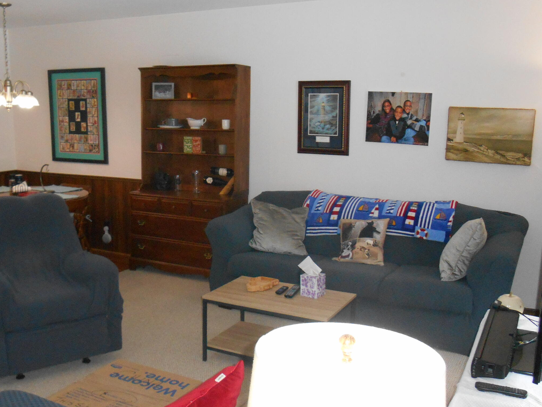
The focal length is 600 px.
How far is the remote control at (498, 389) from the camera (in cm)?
210.1
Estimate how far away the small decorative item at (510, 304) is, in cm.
272.4
